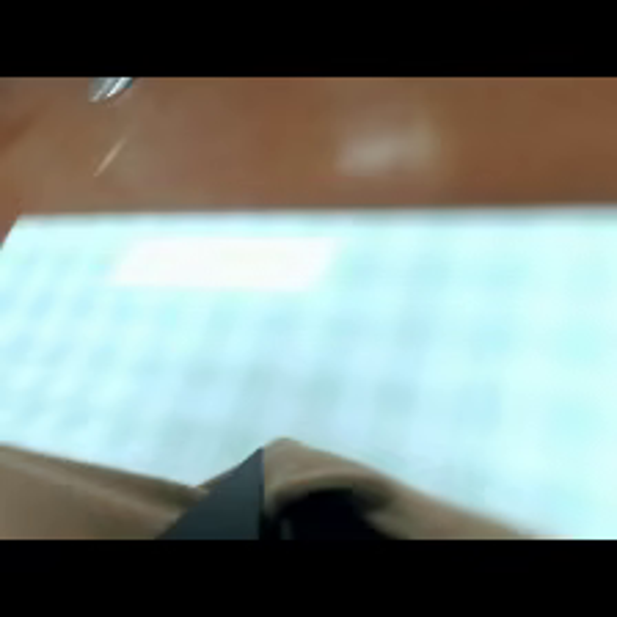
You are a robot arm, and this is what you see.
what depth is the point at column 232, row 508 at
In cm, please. 15 cm
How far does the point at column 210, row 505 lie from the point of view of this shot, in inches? 6 in
